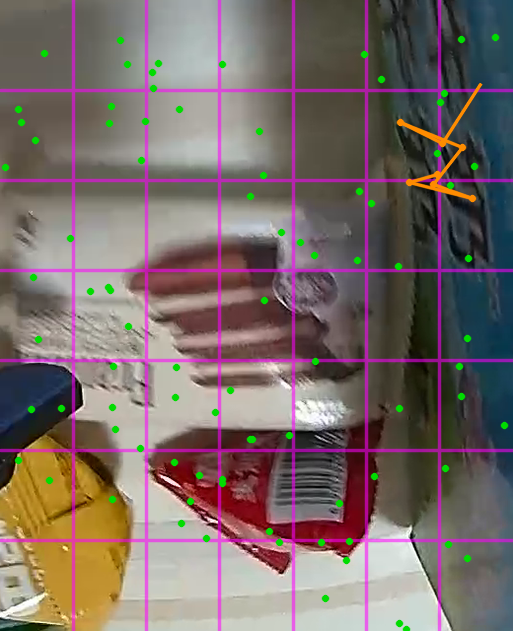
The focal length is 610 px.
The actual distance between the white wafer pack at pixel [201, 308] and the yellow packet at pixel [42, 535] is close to 8.1 centimeters.
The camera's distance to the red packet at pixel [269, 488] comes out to 16.3 centimeters.
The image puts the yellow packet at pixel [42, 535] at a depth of 15.8 centimeters.
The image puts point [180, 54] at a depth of 15.6 centimeters.
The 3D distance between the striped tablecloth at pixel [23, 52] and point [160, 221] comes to 6.8 centimeters.
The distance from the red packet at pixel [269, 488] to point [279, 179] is 8.6 centimeters.
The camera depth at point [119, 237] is 14.8 centimeters.
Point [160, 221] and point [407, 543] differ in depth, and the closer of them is point [160, 221].
